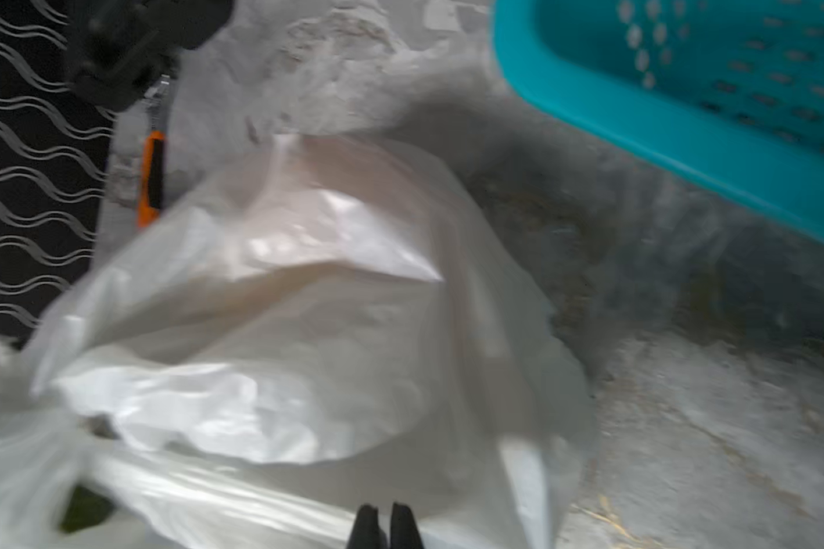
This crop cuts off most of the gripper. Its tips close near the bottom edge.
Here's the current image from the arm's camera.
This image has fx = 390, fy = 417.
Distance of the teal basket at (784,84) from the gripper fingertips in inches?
8.6 inches
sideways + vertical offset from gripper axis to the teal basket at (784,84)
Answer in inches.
right by 6.2 inches and up by 3.7 inches
